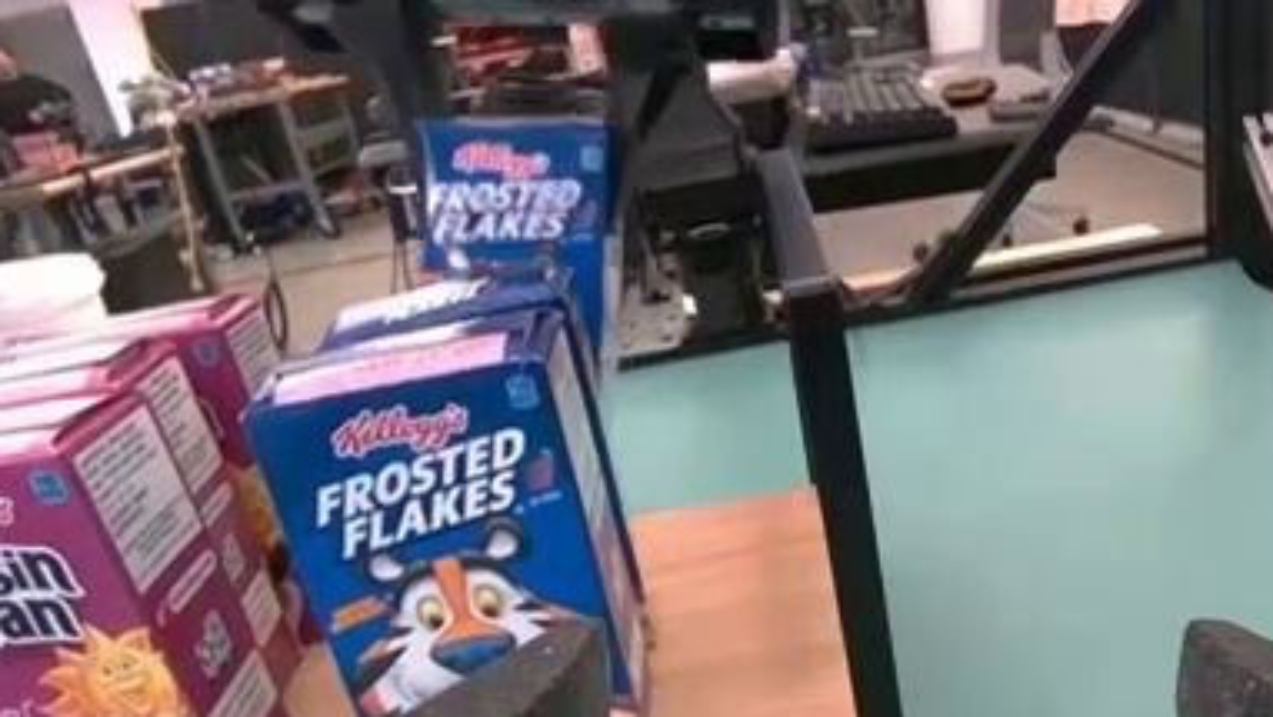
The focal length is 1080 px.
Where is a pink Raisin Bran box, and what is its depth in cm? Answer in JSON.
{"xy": [8, 555], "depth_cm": 26.0}
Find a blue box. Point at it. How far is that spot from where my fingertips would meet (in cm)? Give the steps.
Where the fingertips would meet: at (899, 666), depth ~ 11.0 cm
Blue box: at (518, 168), depth ~ 38.5 cm
Forward = object depth - fingertip depth = 38.5 - 11.0 = 27.5 cm
Right of the fingertips ~ -11.1 cm
Down from the fingertips ~ -12.9 cm
Total distance = sqrt(forward**2 + right**2 + down**2) = sqrt(27.5**2 + (-11.1)**2 + (-12.9)**2) = 32.3 cm
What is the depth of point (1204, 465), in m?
0.511
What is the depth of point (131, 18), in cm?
387.2
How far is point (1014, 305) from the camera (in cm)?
75.5
